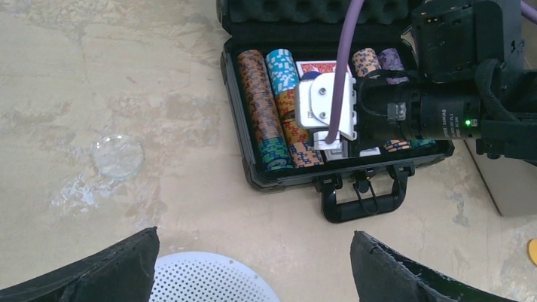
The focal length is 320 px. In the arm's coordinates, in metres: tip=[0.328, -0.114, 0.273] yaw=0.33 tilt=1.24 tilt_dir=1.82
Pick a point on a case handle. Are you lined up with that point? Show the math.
Case handle: at (339, 212)
Going straight down, the gripper lands at: (216, 278)
Error right in the picture ≈ 0.161 m
Error up in the picture ≈ 0.095 m
Picture right, in the arm's axes = (cos(yaw), sin(yaw)) = (cos(0.33), sin(0.33)) = (0.946, 0.324)
Picture up, in the arm's axes = (-sin(yaw), cos(yaw)) = (-0.324, 0.946)
Move = error right × picture right + error up × picture up = 0.161 × (0.946, 0.324) + 0.095 × (-0.324, 0.946) = (0.122, 0.142) m
Goal = tip + move = (0.328, -0.114) + (0.122, 0.142) = (0.450, 0.028) m
Distance to move = √(0.122² + 0.142²) = 0.187 m
Lined up (within 0.02 m)? 0.187 ≥ 0.02, so no
